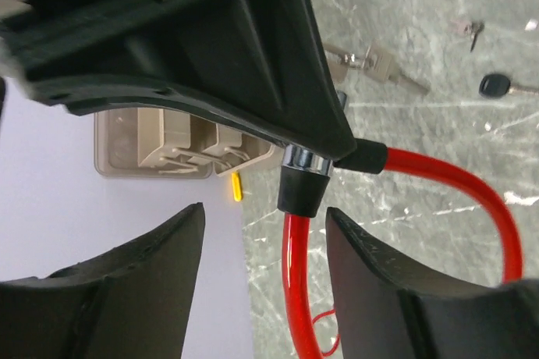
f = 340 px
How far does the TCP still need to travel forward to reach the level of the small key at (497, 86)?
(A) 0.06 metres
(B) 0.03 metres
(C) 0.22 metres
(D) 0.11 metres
(C) 0.22 metres

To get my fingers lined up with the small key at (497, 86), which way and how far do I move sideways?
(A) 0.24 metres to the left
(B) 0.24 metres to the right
(B) 0.24 metres to the right

